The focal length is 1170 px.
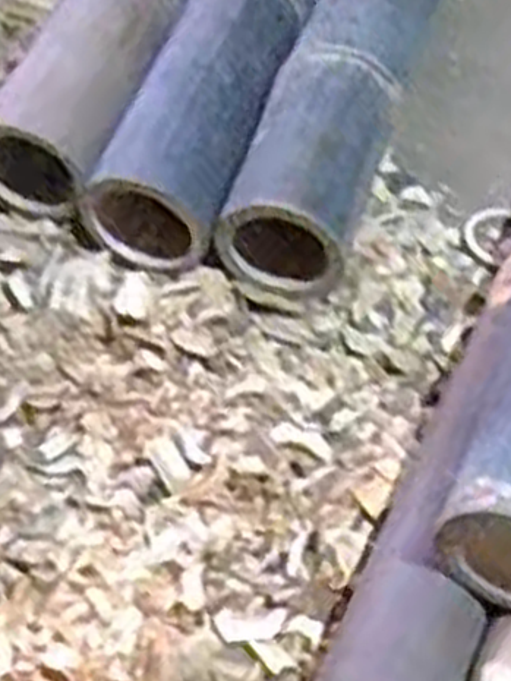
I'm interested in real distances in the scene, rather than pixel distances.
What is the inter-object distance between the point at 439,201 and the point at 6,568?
0.335 metres

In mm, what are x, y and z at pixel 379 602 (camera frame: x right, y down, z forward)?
(55, 116, 510)

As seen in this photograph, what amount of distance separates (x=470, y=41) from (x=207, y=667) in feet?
1.516

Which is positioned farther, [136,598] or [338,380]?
[338,380]

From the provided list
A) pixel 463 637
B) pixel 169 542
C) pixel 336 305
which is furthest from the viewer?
pixel 336 305

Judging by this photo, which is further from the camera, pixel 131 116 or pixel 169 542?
pixel 131 116

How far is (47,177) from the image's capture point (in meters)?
0.668

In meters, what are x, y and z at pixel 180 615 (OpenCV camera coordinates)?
(-0.035, 0.130, 0.554)

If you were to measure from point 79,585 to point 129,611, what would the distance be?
2.8cm

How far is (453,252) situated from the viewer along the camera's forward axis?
684 mm

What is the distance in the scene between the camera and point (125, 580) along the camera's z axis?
563 millimetres

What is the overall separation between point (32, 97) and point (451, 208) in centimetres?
25.1

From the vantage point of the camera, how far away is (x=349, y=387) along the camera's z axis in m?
0.620

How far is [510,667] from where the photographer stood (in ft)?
1.621

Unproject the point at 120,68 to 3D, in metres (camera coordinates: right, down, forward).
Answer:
(-0.074, -0.152, 0.663)

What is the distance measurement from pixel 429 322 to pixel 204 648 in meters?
0.227

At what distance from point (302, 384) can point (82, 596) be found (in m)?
0.154

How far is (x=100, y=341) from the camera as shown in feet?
2.105

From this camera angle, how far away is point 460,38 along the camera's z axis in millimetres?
782

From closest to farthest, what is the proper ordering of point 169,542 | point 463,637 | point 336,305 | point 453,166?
point 463,637 < point 169,542 < point 336,305 < point 453,166

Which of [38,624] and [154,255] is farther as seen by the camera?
[154,255]

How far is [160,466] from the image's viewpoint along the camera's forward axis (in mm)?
593

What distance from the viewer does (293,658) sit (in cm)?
53.5
